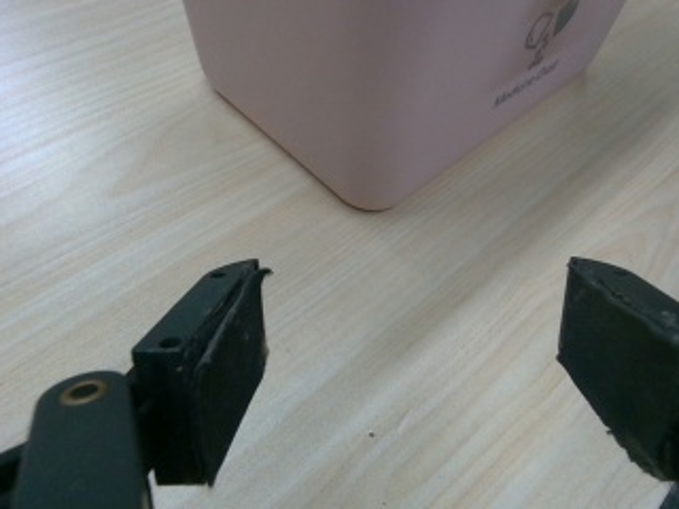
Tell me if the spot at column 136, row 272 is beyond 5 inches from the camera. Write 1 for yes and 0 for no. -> 1
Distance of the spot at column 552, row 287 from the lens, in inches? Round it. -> About 8 inches.
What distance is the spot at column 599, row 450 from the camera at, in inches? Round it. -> About 6 inches.
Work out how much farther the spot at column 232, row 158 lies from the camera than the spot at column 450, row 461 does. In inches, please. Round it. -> About 3 inches.
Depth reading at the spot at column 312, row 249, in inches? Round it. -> About 8 inches.
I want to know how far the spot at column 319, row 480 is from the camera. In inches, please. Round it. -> About 6 inches.
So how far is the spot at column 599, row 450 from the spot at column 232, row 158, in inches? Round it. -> About 8 inches.
